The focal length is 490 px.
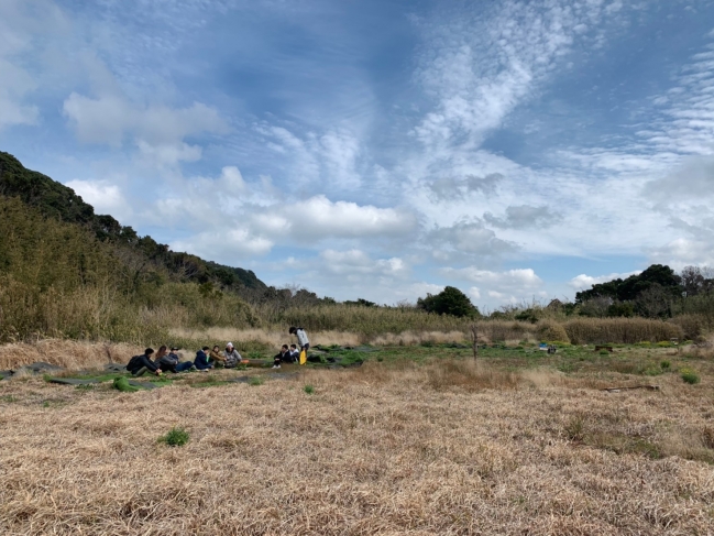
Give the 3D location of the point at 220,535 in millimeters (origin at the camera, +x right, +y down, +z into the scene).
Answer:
(-875, 1716, 3127)

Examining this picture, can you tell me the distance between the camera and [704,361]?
15.7m

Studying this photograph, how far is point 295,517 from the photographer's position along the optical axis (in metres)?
3.38

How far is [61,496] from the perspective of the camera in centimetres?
339

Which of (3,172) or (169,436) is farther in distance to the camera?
(3,172)

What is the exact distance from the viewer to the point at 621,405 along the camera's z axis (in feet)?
24.8

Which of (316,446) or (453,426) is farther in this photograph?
(453,426)

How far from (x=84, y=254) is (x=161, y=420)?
14614mm

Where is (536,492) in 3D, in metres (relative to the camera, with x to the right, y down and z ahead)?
(1.45, 1.81, 3.93)

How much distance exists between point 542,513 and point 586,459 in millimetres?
1616

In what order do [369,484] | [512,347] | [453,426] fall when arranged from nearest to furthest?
[369,484]
[453,426]
[512,347]

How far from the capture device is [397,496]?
372cm

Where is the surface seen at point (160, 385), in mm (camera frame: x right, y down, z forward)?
(-4143, 2481, 10260)

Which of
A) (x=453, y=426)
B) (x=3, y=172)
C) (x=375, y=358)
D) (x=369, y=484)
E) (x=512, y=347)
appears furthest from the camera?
(x=3, y=172)

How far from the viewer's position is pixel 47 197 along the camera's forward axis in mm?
33948

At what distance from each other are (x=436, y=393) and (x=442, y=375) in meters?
2.09

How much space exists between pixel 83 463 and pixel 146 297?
69.1 feet

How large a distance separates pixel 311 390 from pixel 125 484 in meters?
5.62

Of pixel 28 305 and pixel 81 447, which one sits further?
pixel 28 305

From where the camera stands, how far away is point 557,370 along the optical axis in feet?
43.7

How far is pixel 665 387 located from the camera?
30.9ft

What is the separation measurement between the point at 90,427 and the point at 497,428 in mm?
4949

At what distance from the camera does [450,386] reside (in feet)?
32.7
